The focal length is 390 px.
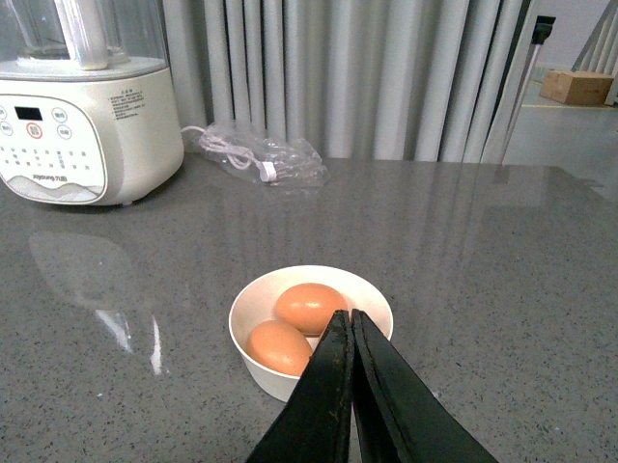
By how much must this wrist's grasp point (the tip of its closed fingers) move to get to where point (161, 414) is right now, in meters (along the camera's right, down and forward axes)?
(-0.109, 0.100, 0.161)

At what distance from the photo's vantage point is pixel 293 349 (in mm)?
261

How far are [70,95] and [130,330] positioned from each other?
28.1 cm

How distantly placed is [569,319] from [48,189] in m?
0.60

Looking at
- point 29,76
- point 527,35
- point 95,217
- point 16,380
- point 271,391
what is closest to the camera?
point 271,391

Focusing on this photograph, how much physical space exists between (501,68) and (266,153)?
0.42 metres

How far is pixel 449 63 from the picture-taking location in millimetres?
634

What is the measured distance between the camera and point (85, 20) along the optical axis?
41.7cm

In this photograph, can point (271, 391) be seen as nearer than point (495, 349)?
Yes

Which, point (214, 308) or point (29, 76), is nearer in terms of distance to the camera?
point (214, 308)

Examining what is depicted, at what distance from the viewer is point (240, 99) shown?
684 mm

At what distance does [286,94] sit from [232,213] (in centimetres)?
27.3

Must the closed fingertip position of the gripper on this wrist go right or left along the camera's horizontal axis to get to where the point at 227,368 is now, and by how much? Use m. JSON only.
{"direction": "left", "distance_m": 0.071}

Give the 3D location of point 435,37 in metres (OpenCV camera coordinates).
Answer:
(0.208, -0.328, 0.627)

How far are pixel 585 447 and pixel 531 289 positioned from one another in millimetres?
170

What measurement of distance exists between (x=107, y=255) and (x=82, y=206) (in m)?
0.15

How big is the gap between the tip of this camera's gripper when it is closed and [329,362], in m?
0.02

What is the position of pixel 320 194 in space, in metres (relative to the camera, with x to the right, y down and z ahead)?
(0.016, -0.065, 0.590)

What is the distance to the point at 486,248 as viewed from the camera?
45.8 centimetres

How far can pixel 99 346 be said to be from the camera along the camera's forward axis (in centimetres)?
31.5

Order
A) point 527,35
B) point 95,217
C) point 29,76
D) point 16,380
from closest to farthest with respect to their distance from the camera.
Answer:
point 16,380, point 29,76, point 95,217, point 527,35

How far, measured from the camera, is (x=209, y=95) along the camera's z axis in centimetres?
70.5

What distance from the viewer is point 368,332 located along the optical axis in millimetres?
88

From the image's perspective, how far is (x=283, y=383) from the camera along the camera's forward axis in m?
0.24

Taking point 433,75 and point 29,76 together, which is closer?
point 29,76

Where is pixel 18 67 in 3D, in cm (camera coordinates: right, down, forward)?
(-34.4, -20.1, 45.0)

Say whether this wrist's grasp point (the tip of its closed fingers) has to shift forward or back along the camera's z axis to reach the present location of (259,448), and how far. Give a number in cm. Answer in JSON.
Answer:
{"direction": "back", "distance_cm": 4.2}
